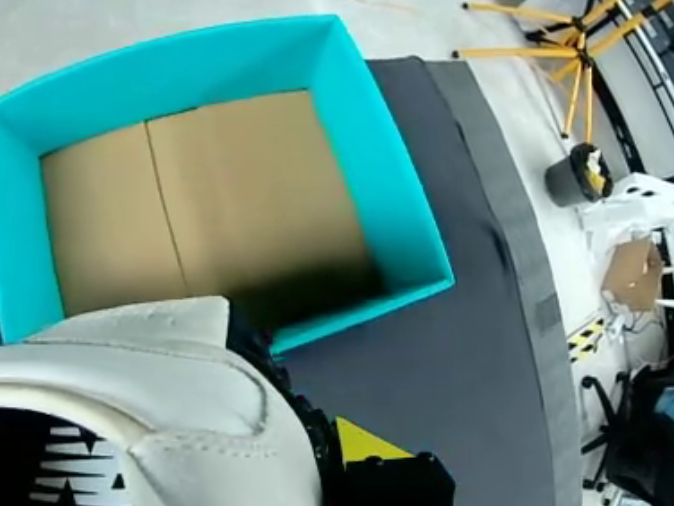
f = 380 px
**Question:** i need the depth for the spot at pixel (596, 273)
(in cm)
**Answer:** 167.9 centimeters from the camera.

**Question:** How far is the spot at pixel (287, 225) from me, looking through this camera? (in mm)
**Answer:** Approximately 419 millimeters.

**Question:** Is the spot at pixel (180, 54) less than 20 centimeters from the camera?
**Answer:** no

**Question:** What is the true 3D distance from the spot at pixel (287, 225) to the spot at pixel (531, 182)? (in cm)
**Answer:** About 158.8 centimeters apart.

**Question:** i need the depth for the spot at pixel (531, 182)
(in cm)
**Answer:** That's 161.9 centimeters.

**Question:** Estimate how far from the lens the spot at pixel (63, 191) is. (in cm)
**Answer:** About 34.6 centimeters from the camera.

